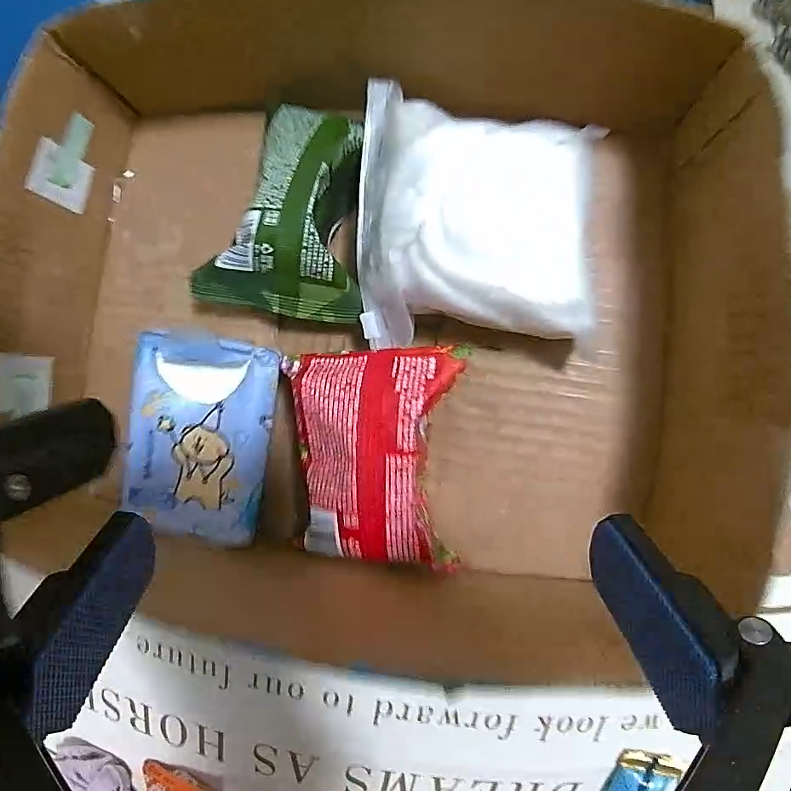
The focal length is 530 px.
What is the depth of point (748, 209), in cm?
15.8
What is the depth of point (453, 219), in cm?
19.1
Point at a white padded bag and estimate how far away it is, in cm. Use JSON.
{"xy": [482, 222], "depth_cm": 18.9}
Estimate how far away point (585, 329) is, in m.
0.204
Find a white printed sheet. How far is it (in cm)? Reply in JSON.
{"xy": [375, 725], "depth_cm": 24.0}
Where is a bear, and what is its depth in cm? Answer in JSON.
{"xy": [198, 438], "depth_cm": 22.0}
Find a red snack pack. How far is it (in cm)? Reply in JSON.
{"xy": [369, 453], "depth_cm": 20.7}
